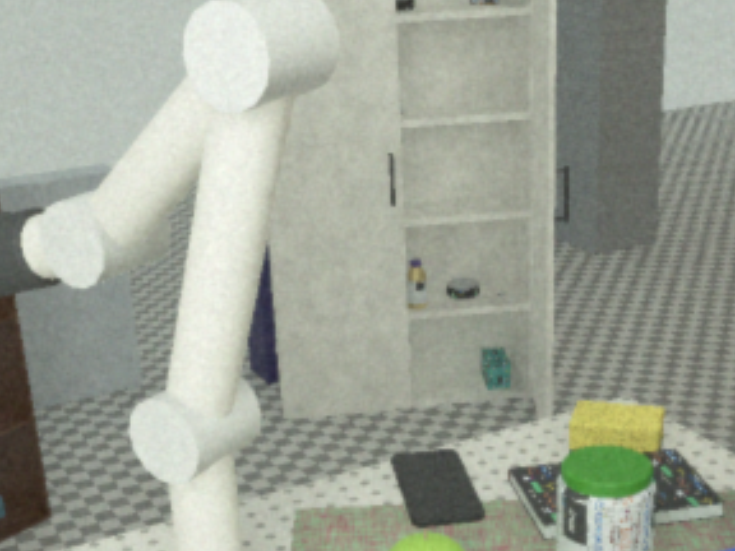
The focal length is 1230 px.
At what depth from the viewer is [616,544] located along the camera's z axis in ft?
3.525

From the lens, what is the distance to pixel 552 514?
120.7 centimetres

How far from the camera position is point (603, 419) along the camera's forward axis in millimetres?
1357

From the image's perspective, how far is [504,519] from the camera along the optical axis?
1.234 metres

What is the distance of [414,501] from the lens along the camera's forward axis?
4.139 ft

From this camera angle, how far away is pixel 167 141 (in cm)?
92.1

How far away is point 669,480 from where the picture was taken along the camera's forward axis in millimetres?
1261

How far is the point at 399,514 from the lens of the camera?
1.254 metres

